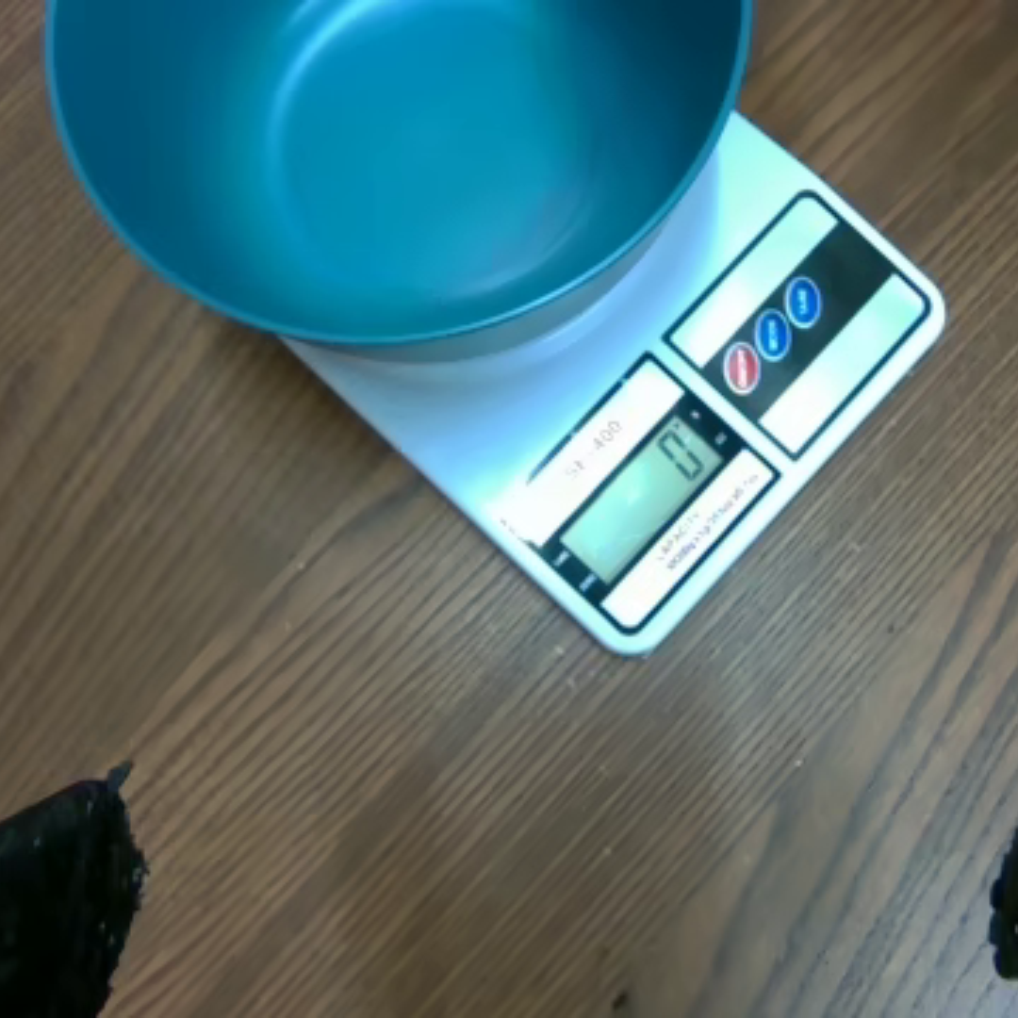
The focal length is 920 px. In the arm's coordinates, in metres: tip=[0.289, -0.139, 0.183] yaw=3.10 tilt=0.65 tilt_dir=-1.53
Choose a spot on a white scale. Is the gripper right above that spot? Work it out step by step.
White scale: pixel (702, 451)
Going straight down, the gripper lands at: (616, 739)
Offset right in the image: about 0.026 m
Offset up in the image: about 0.086 m
Image right, in the arm's axes = (cos(yaw), sin(yaw)) = (cos(3.10), sin(3.10)) = (-0.999, 0.042)
Image up, in the arm's axes = (-sin(yaw), cos(yaw)) = (-0.042, -0.999)
Move = offset right * image right + offset up * image up = 0.026 * (-0.999, 0.042) + 0.086 * (-0.042, -0.999) = (-0.030, -0.085) m
Target = tip + move = (0.289, -0.139) + (-0.030, -0.085) = (0.259, -0.224) m
Distance to move = sqrt((-0.030)^2 + (-0.085)^2) = 0.090 m
Lined up (within 0.02 m)? 0.090 >= 0.02, so no
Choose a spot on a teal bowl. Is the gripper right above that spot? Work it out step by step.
Teal bowl: pixel (397, 142)
Going straight down, the gripper lands at: (616, 739)
Offset right in the image: about -0.069 m
Offset up in the image: about 0.180 m
Image right, in the arm's axes = (cos(yaw), sin(yaw)) = (cos(3.10), sin(3.10)) = (-0.999, 0.042)
Image up, in the arm's axes = (-sin(yaw), cos(yaw)) = (-0.042, -0.999)
Move = offset right * image right + offset up * image up = -0.069 * (-0.999, 0.042) + 0.180 * (-0.042, -0.999) = (0.061, -0.183) m
Target = tip + move = (0.289, -0.139) + (0.061, -0.183) = (0.350, -0.322) m
Distance to move = sqrt(0.061^2 + (-0.183)^2) = 0.193 m
Lined up (within 0.02 m)? 0.193 >= 0.02, so no
